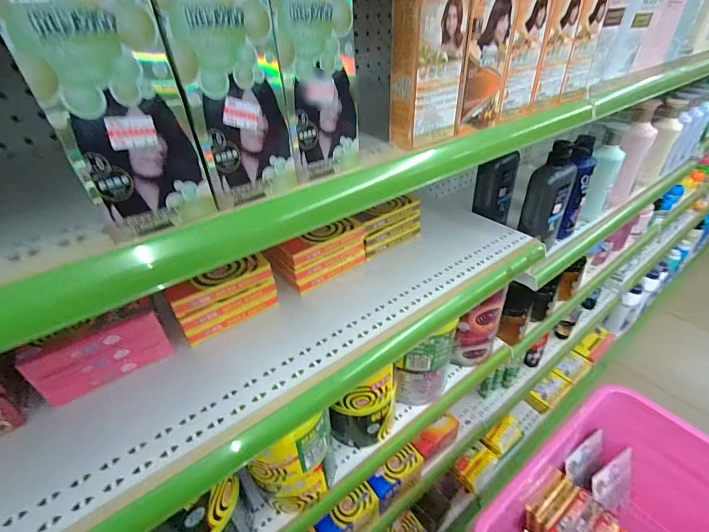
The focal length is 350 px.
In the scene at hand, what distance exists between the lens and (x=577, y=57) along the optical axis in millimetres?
445

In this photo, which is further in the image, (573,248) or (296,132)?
(573,248)

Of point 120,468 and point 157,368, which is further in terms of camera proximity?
point 157,368

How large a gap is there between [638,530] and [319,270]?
3.296 feet

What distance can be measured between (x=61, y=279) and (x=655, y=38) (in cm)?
91.3

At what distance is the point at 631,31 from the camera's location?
52.0cm

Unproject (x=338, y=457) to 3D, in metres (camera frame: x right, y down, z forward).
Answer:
(-0.027, 0.330, 0.614)

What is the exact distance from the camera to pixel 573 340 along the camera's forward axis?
1.297 metres

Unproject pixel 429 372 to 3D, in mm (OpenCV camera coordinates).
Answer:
(137, 195, 645)

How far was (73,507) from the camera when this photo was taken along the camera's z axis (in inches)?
12.53

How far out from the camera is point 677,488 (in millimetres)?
791

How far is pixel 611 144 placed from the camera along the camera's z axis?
2.486ft

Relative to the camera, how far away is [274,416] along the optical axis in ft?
1.275

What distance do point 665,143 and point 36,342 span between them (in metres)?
1.321

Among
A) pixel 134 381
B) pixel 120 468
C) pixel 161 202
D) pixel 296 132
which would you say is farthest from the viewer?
pixel 134 381

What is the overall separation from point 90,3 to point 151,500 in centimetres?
37.6

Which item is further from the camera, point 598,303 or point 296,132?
point 598,303

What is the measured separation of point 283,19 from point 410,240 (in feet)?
1.530

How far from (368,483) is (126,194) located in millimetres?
784

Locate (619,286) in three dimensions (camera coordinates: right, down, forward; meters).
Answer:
(1.125, 0.088, 1.487)

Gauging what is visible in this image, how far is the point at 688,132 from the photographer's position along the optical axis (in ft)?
3.380

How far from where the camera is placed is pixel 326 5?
24.1 centimetres

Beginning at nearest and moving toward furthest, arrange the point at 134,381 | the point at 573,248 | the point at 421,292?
1. the point at 134,381
2. the point at 421,292
3. the point at 573,248
